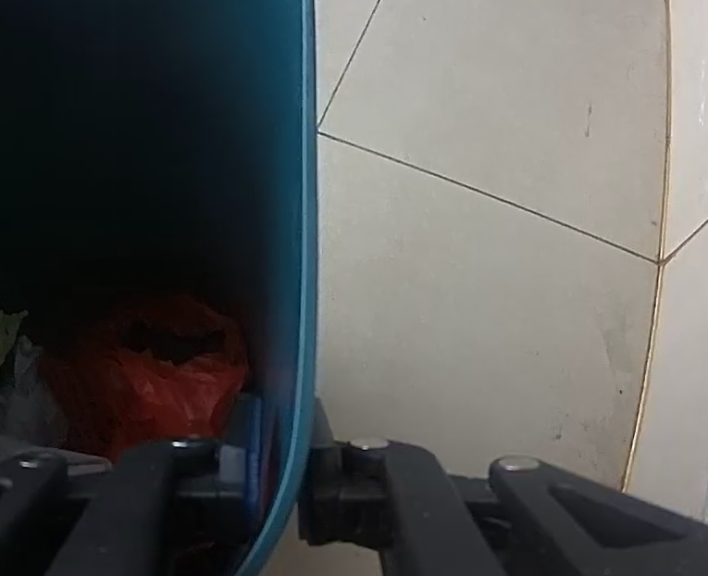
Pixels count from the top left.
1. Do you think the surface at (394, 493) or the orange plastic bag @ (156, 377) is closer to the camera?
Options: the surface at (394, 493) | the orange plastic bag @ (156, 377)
the surface at (394, 493)
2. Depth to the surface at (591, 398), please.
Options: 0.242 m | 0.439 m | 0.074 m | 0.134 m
0.439 m
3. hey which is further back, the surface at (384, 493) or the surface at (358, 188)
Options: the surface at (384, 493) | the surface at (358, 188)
the surface at (358, 188)
